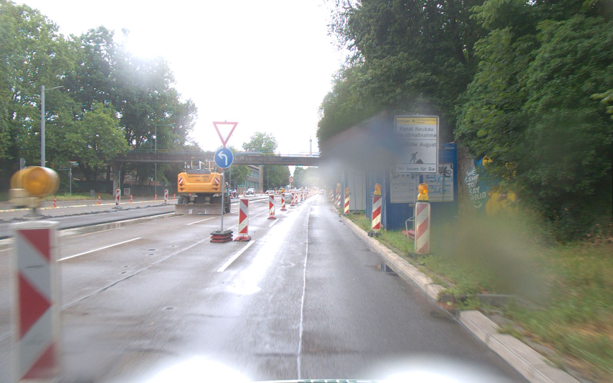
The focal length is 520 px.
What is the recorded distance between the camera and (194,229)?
19.1m

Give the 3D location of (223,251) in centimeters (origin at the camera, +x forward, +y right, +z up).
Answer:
(1292, -220, -150)

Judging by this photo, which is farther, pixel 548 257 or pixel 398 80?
pixel 398 80

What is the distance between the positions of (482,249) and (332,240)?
5.33 m

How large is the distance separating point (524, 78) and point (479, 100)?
2486 mm

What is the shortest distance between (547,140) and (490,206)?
10665mm

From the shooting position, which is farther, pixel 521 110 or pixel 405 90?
pixel 405 90

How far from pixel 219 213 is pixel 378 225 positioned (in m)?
15.8

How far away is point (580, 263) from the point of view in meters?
9.13

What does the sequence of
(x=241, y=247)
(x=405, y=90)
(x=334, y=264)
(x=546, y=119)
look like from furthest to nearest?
(x=405, y=90), (x=241, y=247), (x=546, y=119), (x=334, y=264)

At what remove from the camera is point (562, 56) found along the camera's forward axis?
1249 cm

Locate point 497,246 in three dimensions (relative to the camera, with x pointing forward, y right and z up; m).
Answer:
(11.95, 4.31, -1.29)

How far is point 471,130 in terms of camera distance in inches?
669

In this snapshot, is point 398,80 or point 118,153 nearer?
point 398,80

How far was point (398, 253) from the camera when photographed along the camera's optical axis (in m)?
11.7

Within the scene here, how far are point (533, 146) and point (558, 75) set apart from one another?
1.96 meters

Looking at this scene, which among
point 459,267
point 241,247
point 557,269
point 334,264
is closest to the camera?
point 557,269

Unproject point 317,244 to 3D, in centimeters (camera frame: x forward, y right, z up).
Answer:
(1508, 18, -155)

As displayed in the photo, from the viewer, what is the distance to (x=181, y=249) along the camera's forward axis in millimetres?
13170

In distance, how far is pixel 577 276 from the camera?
8.00 metres

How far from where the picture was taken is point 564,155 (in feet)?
39.1

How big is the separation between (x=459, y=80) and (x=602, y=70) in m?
13.8

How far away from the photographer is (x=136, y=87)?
77.2 metres
